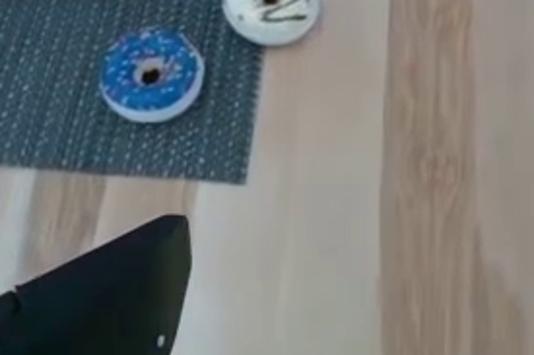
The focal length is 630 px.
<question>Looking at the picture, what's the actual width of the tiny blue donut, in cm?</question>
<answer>4.8</answer>
